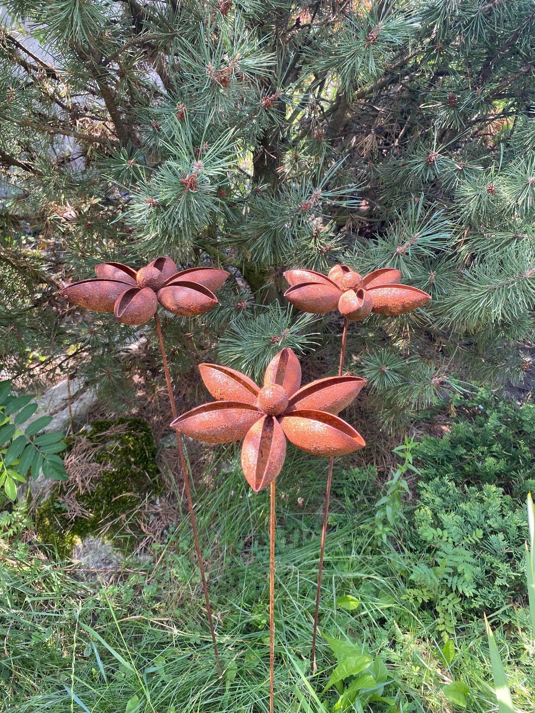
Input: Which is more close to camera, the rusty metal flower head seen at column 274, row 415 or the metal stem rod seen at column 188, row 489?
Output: The rusty metal flower head
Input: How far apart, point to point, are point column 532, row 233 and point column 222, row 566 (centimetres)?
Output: Around 99.2 centimetres
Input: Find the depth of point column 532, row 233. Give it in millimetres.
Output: Around 993 millimetres
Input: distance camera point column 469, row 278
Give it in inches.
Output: Around 40.6 inches
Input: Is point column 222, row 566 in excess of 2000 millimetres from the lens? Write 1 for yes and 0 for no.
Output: 0
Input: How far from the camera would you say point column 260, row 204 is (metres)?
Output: Around 1.051 metres
